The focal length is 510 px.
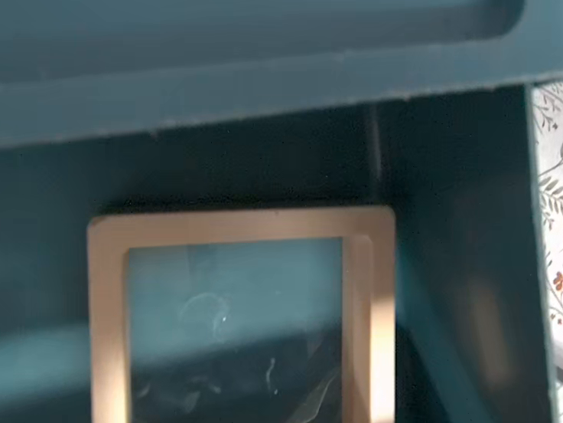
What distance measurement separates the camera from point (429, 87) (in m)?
0.066

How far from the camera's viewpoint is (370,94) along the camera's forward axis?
0.065 meters

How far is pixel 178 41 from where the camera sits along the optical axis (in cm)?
6.2

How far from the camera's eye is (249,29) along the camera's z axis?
0.208 feet
